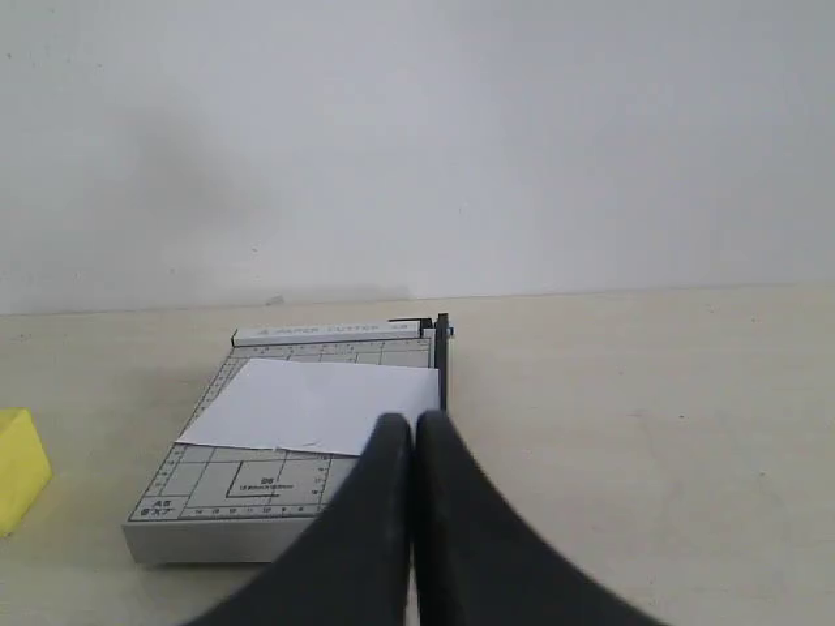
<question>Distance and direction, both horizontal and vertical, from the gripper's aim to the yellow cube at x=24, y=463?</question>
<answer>Left by 10.6 inches / down by 8.0 inches.</answer>
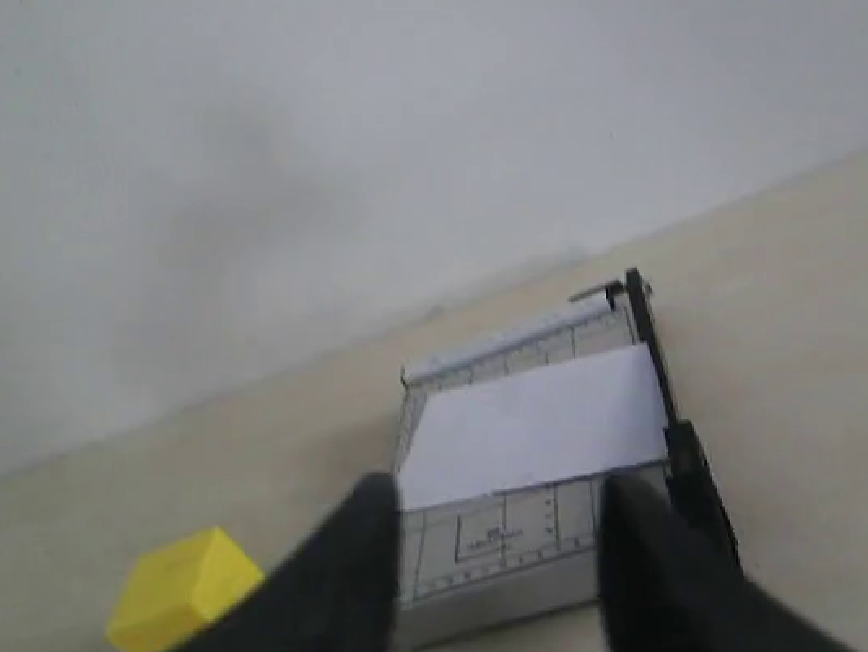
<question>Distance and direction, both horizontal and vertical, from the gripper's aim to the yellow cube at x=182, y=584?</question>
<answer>Left by 7.3 inches / down by 9.7 inches.</answer>
